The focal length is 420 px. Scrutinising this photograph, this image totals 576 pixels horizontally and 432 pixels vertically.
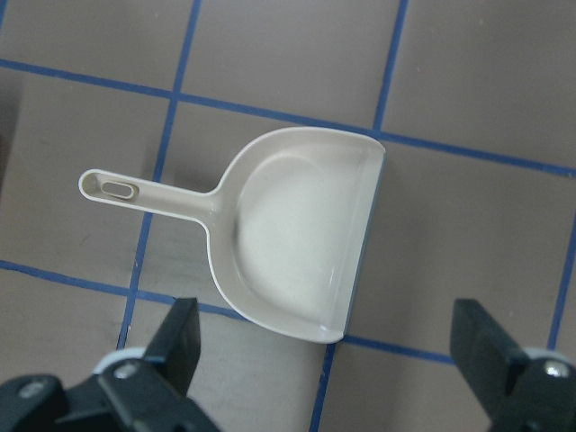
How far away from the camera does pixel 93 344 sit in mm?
478

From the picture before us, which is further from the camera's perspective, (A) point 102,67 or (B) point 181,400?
(A) point 102,67

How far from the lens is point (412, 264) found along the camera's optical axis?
1.548 feet

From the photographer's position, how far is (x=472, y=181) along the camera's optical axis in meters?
0.47

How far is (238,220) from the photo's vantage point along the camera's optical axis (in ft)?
1.62

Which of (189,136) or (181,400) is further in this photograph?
(189,136)

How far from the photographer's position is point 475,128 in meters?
0.48

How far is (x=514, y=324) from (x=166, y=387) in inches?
18.59

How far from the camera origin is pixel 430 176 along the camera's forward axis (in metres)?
0.48

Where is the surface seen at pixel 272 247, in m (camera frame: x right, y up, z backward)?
(-0.023, -0.039, -0.488)

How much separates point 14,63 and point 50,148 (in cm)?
11.8

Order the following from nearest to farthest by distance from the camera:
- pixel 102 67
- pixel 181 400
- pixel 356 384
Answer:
1. pixel 181 400
2. pixel 356 384
3. pixel 102 67

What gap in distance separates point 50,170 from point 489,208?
515mm

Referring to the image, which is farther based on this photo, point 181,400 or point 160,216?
point 160,216

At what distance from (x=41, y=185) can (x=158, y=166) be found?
14.2 cm

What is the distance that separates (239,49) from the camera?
49.9 cm

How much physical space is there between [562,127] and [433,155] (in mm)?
151

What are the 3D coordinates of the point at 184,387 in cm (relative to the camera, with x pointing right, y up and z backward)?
(-3.1, -5.0, -12.1)

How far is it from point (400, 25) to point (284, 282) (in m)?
0.33

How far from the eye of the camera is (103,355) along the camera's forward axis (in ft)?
1.56

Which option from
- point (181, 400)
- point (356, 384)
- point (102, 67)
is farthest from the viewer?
point (102, 67)

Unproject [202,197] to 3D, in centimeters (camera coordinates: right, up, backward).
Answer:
(-9.9, 1.9, -45.7)

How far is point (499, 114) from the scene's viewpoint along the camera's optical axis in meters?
0.48
